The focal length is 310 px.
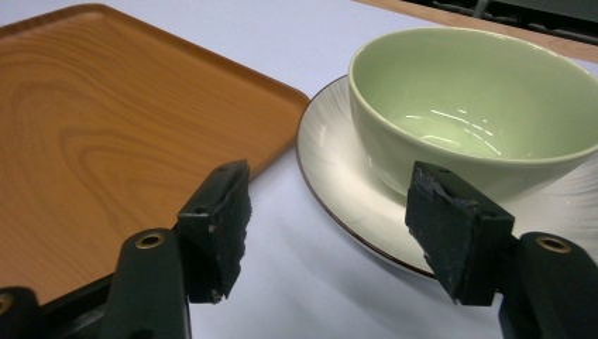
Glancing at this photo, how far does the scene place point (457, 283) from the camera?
73 millimetres

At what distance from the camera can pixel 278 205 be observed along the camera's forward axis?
0.191 meters

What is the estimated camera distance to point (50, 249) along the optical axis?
0.170 meters

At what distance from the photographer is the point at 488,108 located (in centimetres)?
19.9

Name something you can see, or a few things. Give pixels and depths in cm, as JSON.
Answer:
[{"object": "tray", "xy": [106, 127], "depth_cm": 24.0}, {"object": "bowl", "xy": [473, 106], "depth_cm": 20.4}]

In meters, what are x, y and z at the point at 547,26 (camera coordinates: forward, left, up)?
(1.490, -1.220, 0.699)

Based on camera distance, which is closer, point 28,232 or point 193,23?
point 28,232

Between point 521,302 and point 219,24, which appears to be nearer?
point 521,302

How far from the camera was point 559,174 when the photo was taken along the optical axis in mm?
122

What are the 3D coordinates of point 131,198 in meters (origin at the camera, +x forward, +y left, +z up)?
(0.193, 0.105, -0.019)

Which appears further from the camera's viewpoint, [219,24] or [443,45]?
[219,24]

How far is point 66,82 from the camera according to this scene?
0.938 ft

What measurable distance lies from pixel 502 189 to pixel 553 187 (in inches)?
3.41

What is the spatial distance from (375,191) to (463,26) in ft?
1.140

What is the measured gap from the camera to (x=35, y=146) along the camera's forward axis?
227 millimetres

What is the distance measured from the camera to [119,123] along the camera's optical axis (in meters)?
0.243

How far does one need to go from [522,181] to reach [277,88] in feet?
0.626

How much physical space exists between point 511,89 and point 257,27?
281mm
